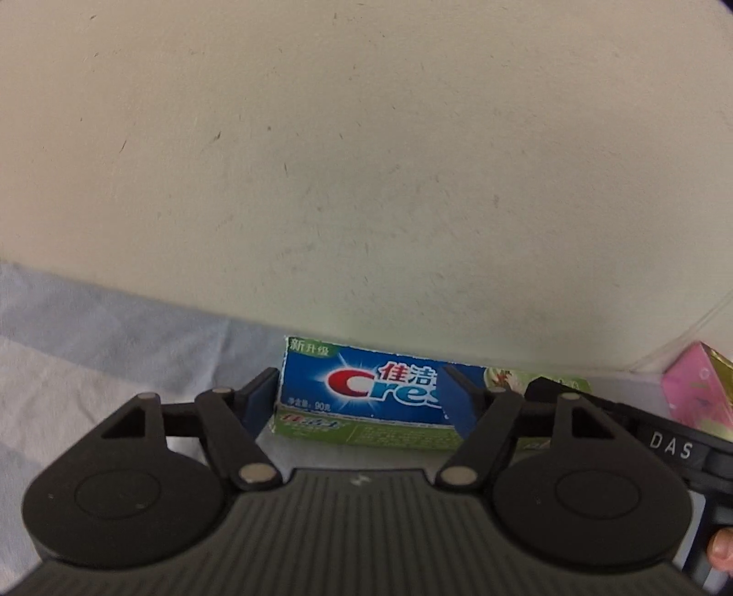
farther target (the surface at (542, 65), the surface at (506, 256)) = the surface at (506, 256)
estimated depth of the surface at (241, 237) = 0.171 m
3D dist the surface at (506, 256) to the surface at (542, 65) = 0.106 m
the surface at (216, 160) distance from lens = 0.140 m
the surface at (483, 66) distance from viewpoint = 0.110 m
